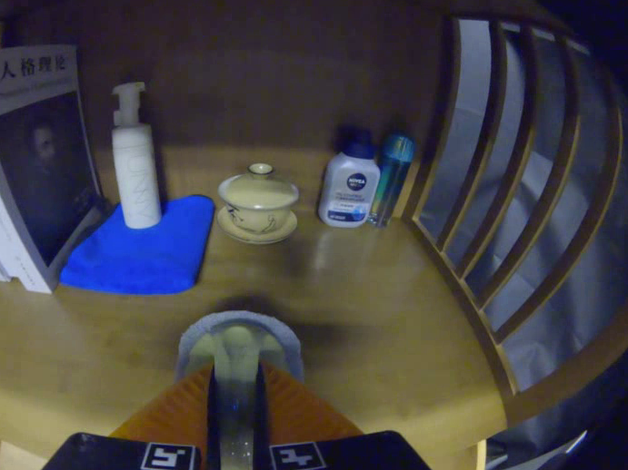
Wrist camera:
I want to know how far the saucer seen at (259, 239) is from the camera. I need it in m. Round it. 0.30 m
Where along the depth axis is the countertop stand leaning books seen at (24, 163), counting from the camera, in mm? 143 mm
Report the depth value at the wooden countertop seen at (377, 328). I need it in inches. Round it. 10 in
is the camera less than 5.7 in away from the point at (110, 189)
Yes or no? No
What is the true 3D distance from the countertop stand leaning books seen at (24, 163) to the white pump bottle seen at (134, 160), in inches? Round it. 5 in
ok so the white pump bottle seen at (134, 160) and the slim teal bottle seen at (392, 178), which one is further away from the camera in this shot The slim teal bottle
